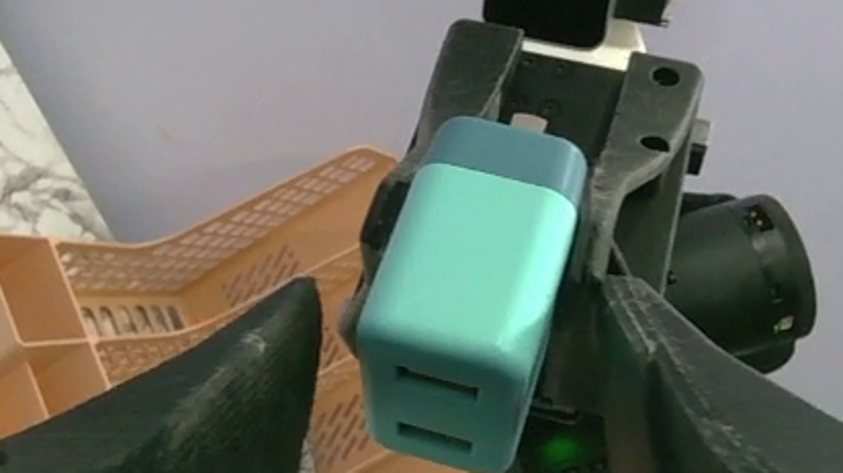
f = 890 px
width (the teal charger plug) ... 2.6 centimeters
the teal charger plug major axis length ... 5.5 centimeters
